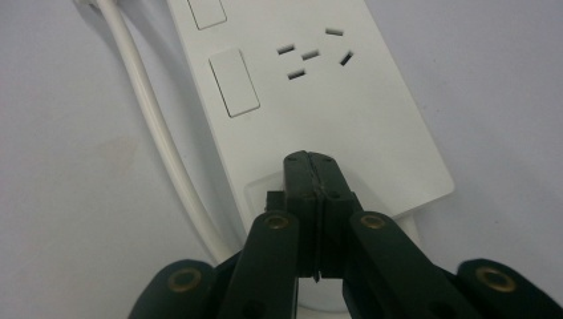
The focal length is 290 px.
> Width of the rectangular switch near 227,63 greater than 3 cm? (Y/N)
N
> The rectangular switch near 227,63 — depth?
about 12.5 cm
